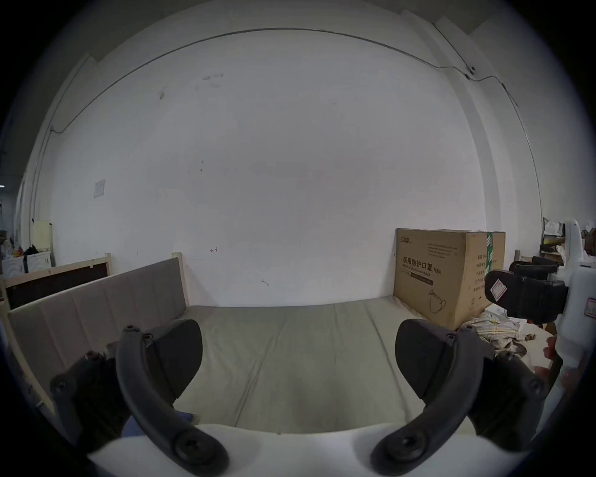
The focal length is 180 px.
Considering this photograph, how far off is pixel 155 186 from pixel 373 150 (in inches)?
63.59

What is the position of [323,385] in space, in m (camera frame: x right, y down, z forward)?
(0.082, 0.478, 0.445)

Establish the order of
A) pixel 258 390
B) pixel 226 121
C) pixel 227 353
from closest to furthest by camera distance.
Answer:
pixel 258 390 → pixel 227 353 → pixel 226 121

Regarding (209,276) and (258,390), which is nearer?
(258,390)

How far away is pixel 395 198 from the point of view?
1117mm

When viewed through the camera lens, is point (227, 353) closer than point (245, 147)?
Yes

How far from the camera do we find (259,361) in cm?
56.9

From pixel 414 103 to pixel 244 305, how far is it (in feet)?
7.201

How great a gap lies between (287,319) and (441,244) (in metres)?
0.923

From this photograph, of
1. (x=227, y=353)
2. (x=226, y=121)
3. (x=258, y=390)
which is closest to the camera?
(x=258, y=390)

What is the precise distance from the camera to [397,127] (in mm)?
1073

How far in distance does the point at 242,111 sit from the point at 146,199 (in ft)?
3.198

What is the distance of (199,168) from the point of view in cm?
101.4

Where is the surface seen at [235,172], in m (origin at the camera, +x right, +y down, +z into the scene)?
(-0.401, -0.430, 1.037)

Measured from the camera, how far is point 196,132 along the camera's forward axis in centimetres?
98.9

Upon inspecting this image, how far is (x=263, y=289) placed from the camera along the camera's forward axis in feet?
3.607

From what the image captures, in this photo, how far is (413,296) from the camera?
92.3cm

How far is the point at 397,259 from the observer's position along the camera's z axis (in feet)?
3.716

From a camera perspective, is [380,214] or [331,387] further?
[380,214]

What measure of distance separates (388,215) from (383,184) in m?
0.217

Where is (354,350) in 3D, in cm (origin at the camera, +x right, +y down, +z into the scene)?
(23.5, 46.1, 61.4)

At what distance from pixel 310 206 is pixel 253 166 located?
448 mm

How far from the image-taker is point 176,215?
1.024 m
